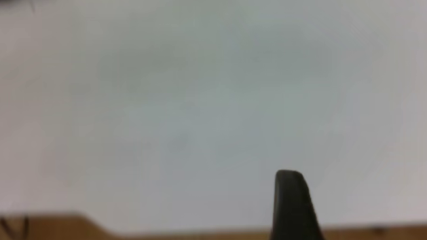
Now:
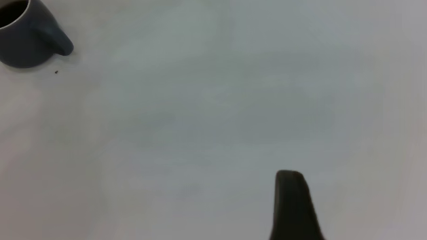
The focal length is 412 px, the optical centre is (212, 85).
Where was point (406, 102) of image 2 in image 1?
[413, 54]
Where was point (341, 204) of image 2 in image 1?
[339, 159]
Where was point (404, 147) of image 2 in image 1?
[406, 101]
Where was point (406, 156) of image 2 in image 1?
[408, 111]
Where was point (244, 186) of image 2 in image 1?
[240, 139]
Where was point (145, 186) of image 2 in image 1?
[139, 137]
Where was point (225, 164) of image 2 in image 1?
[222, 116]
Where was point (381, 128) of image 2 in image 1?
[385, 81]
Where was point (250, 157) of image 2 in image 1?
[248, 109]
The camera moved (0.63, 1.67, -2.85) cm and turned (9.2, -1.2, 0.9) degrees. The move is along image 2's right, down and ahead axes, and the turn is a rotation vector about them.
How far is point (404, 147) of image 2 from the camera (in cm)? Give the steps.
In image 1: (406, 101)
Lens distortion: small
Corrected for the turn = (406, 101) rotated by (-9.2, 1.2, -0.9) degrees = (421, 166)
Parallax in y = 166 - 147 = 19 px
Pixels from centre = 166 - 85 = 81 px
Depth = (focal length × move down - pixels from centre × move ahead) / parallax = (412 × 1.67 - 81 × (-2.85)) / 19 = (688.04 - (-230.85)) / 19 = 918.89 / 19 = 48.4 cm
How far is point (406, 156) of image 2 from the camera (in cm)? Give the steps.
In image 1: (408, 111)
Lens distortion: small
Corrected for the turn = (408, 111) rotated by (-9.2, 1.2, -0.9) degrees = (424, 176)
Parallax in y = 176 - 156 = 20 px
Pixels from centre = 176 - 85 = 91 px
Depth = (focal length × move down - pixels from centre × move ahead) / parallax = (412 × 1.67 - 91 × (-2.85)) / 20 = (688.04 - (-259.35)) / 20 = 947.39 / 20 = 47.4 cm
